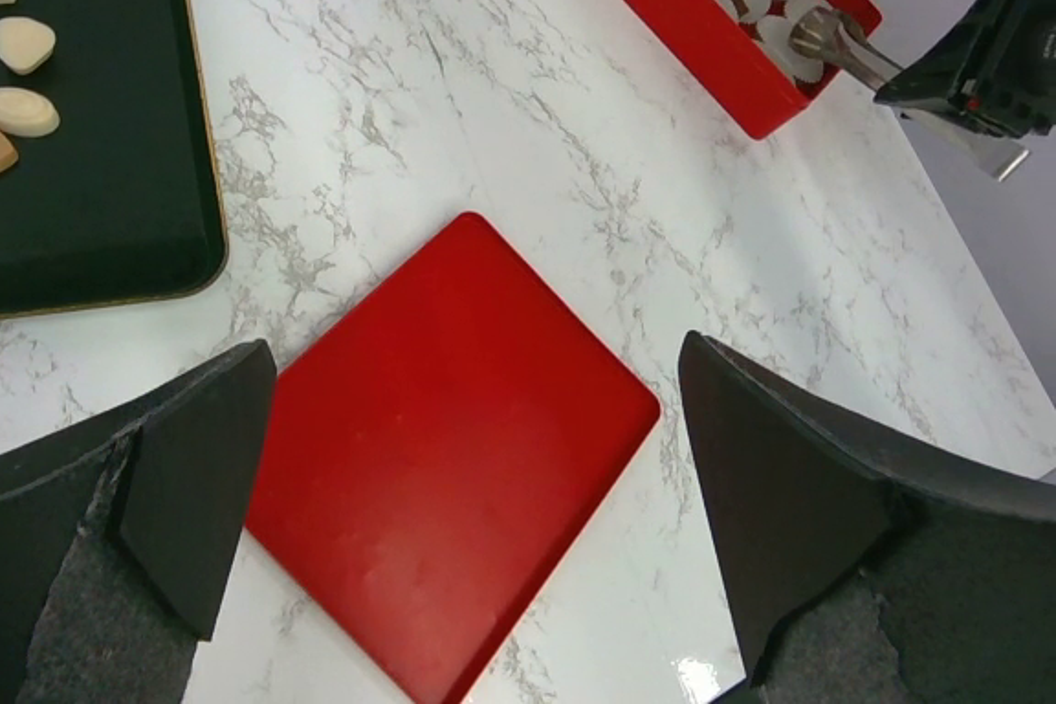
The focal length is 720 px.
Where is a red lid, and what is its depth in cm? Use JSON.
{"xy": [455, 428], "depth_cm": 44.9}
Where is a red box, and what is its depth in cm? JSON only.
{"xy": [715, 48], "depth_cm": 63.1}
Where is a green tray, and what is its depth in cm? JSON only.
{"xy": [105, 217], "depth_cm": 41.6}
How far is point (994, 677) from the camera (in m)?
0.062
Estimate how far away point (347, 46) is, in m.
0.529
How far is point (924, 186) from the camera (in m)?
0.742
